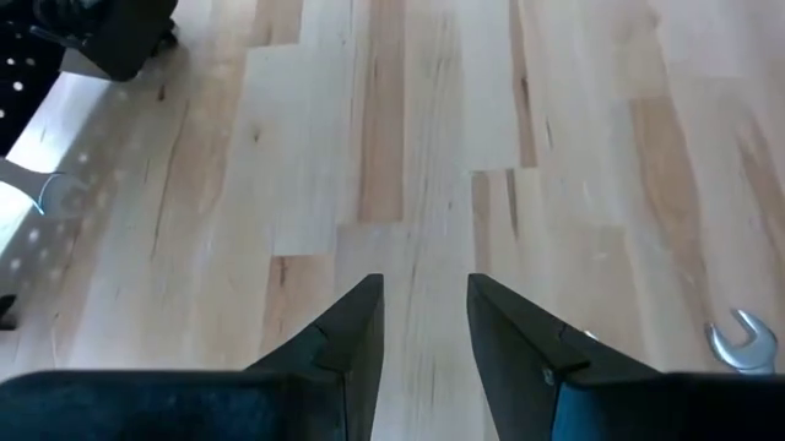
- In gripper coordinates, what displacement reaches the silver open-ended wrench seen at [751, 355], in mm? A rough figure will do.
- Go 172 millimetres right, 77 millimetres down and 70 millimetres forward.
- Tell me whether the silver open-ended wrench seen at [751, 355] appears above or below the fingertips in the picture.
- The silver open-ended wrench seen at [751, 355] appears below the fingertips in the picture.
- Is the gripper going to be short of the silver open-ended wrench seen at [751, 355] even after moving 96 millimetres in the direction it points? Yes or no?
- no
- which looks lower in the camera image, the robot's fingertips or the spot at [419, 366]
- In the camera image, the spot at [419, 366] appears lower than the robot's fingertips.
